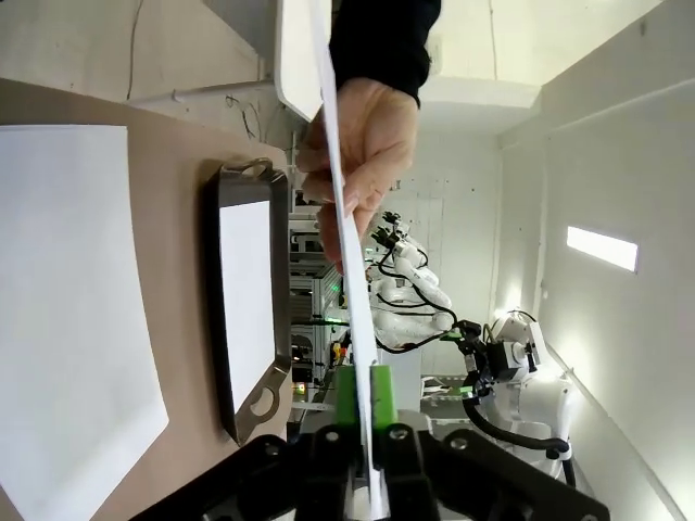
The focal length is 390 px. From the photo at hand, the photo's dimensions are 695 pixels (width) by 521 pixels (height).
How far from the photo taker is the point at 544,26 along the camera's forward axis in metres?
4.11

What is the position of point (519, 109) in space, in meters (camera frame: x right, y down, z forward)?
(1.809, -1.582, 3.530)

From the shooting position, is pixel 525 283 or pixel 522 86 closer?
pixel 522 86

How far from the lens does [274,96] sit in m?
3.17

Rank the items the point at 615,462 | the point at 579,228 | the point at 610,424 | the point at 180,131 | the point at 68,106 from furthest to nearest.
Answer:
the point at 579,228
the point at 610,424
the point at 615,462
the point at 180,131
the point at 68,106

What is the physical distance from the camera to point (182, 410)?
40.2 cm

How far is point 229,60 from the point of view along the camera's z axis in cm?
229.2

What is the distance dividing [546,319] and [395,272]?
226.8 centimetres

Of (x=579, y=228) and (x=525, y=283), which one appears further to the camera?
(x=525, y=283)

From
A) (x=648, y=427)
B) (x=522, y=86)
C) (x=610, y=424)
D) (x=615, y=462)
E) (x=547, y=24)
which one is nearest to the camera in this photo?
(x=648, y=427)

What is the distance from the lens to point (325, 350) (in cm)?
226.1

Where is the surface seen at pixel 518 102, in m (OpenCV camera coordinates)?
(1.757, -1.611, 3.434)

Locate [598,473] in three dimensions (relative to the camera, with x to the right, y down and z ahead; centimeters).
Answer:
(193.4, 159.3, 220.4)

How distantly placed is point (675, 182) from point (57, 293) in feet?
7.98

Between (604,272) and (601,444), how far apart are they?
1.31 meters

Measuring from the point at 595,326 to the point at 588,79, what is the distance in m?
1.90

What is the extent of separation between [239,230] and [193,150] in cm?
15.9

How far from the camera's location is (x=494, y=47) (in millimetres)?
4498

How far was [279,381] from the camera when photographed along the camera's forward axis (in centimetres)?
70.9

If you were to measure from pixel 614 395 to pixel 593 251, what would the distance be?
112.2 centimetres

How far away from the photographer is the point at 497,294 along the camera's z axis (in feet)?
18.20

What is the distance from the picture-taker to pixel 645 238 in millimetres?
1907

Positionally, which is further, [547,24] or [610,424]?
[547,24]
